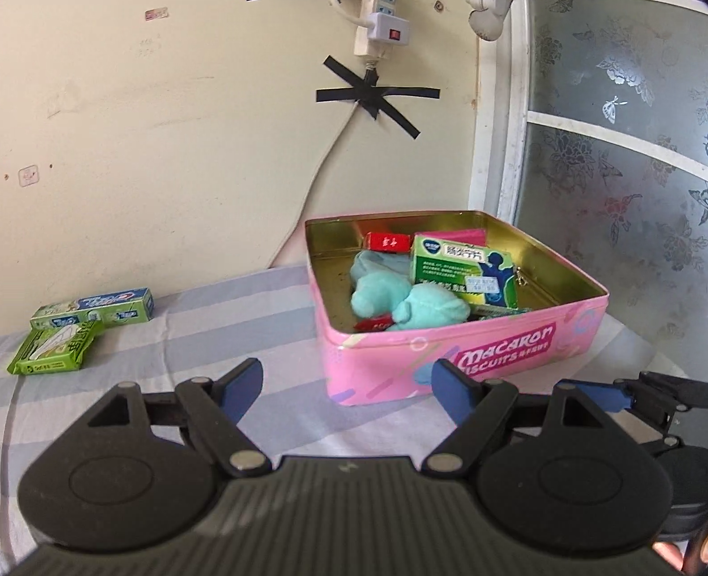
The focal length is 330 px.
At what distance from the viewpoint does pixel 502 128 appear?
0.549 meters

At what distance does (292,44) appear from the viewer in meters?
0.357

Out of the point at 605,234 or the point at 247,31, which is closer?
the point at 247,31

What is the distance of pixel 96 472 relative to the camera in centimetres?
4.5

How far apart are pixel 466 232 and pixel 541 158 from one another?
29.1 cm

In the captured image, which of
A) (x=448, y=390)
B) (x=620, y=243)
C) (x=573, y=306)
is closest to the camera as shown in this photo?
(x=448, y=390)

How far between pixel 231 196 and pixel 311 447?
33.9cm

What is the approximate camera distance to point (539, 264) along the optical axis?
40.6 centimetres

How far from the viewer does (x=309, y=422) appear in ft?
0.796

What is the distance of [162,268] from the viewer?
41.1 centimetres

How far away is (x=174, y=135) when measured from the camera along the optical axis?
13.51 inches

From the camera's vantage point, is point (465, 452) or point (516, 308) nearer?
point (465, 452)

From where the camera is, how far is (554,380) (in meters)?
0.270

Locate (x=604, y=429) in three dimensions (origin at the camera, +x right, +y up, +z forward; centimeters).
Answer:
(6.6, -3.7, 6.3)

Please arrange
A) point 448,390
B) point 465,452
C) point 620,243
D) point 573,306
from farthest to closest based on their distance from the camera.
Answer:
1. point 620,243
2. point 573,306
3. point 448,390
4. point 465,452

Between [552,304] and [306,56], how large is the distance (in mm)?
467

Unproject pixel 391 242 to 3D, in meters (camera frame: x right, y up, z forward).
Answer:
(0.049, 0.060, 0.435)

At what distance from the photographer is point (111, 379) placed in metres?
0.261

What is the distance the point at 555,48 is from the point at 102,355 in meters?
0.825

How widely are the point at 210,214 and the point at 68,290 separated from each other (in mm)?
241

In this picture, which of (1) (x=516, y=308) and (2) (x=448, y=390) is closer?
(2) (x=448, y=390)

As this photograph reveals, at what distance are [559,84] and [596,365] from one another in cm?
47.5

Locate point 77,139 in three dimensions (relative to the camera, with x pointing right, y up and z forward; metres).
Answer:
(-0.338, 0.183, 0.272)
